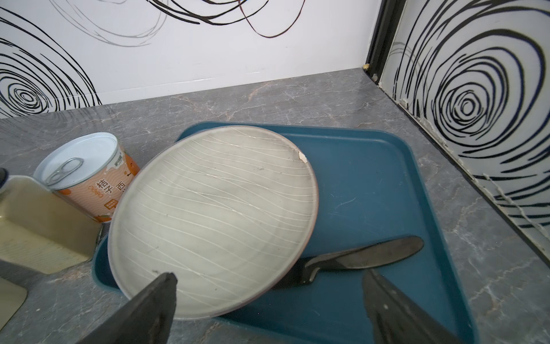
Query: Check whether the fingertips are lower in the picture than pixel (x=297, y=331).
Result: No
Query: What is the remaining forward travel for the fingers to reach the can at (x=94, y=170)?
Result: 4.0 inches
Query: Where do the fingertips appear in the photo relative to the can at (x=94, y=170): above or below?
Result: Below
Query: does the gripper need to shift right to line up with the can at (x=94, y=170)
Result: No
